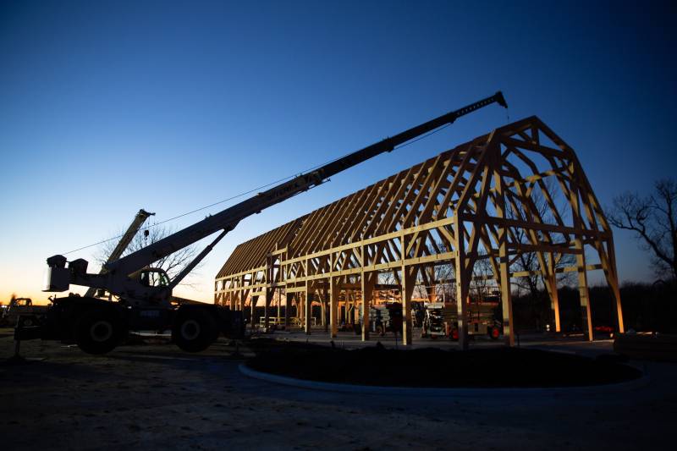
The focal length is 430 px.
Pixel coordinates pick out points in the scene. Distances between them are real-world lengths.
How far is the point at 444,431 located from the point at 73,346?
1744cm

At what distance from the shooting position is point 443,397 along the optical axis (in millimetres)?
6887

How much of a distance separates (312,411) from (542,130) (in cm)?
1744

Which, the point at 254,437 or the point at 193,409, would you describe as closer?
the point at 254,437

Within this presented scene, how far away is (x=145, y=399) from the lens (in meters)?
6.68

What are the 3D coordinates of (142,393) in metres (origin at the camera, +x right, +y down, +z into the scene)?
(-3.25, 2.79, 7.20)

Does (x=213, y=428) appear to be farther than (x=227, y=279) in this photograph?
No

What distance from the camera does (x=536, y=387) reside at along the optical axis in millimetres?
7012

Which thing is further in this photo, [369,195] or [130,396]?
[369,195]

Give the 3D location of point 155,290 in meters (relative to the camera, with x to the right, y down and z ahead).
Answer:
(-6.36, 2.26, 15.06)

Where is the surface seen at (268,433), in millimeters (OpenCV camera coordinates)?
(-759, 2262, 4715)

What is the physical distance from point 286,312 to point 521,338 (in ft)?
53.5

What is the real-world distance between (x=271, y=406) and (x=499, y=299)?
763 inches

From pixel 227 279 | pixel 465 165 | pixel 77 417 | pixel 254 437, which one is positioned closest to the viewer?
pixel 254 437

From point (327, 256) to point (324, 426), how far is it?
722 inches

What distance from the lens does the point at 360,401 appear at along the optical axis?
653cm

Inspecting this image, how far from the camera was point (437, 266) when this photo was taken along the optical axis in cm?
3700

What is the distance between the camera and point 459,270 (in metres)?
14.1

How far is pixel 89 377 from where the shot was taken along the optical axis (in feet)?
29.6

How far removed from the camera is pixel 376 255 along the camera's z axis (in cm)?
1806

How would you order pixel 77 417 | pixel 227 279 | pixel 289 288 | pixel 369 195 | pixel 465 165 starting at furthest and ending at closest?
pixel 227 279 → pixel 289 288 → pixel 369 195 → pixel 465 165 → pixel 77 417

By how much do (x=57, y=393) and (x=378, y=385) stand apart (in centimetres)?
539

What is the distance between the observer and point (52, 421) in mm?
5254
